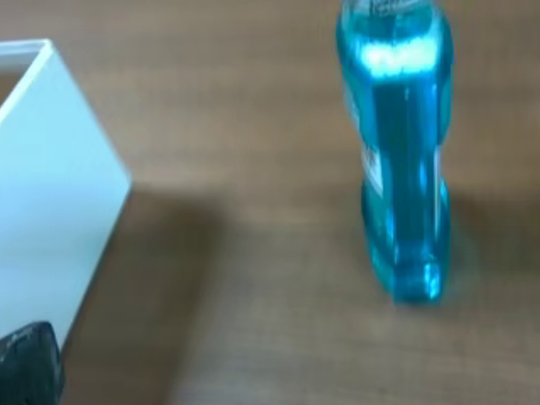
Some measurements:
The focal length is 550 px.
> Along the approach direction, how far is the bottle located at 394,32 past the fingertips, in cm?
9.1
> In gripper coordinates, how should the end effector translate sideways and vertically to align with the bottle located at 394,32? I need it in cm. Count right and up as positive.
1.6, 3.5
